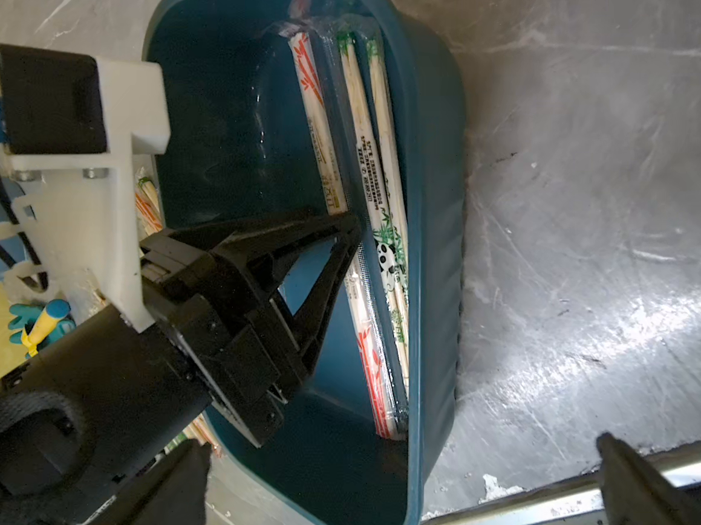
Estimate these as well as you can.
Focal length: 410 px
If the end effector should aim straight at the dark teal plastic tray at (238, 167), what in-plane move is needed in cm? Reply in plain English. That's 8.8 cm left and 1.2 cm up.
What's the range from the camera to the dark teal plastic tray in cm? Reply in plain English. Looks like 23.5 cm.
